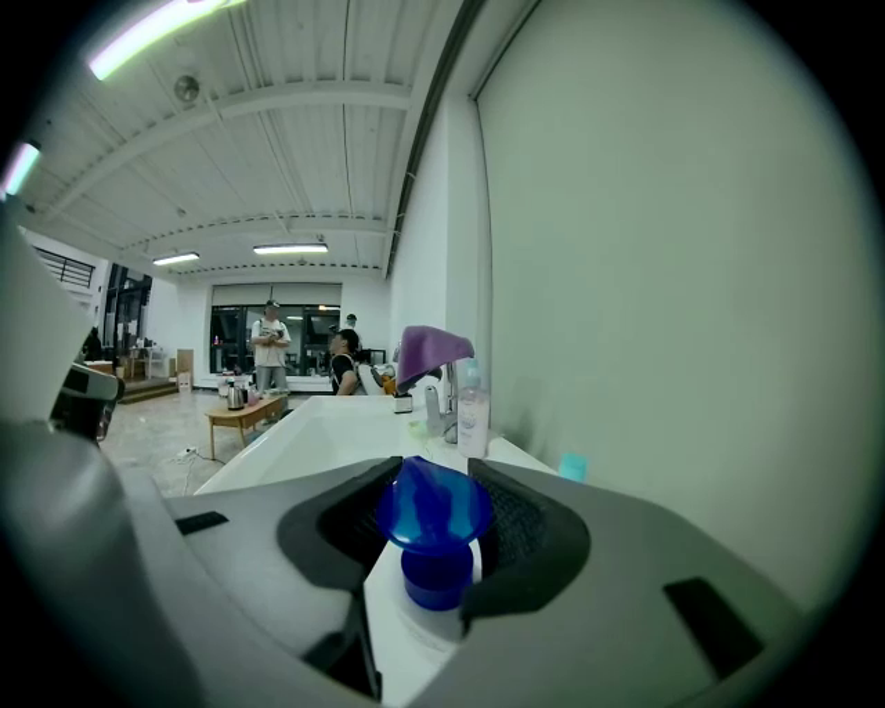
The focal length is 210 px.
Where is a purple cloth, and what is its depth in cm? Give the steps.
Pixel: (429, 347)
Edges: (412, 327), (435, 368)
Size in the image = √((435 − 412)² + (368 − 327)²) = 47 px
Real size ≈ 10.1 cm
Distance = focal length × real size / size in the image = 210 × 10.1 / 47 = 45.1 cm
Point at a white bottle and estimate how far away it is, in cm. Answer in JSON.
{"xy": [474, 410], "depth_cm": 36.2}
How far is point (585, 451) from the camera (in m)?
0.373
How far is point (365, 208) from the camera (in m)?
2.364
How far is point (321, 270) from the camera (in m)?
3.776
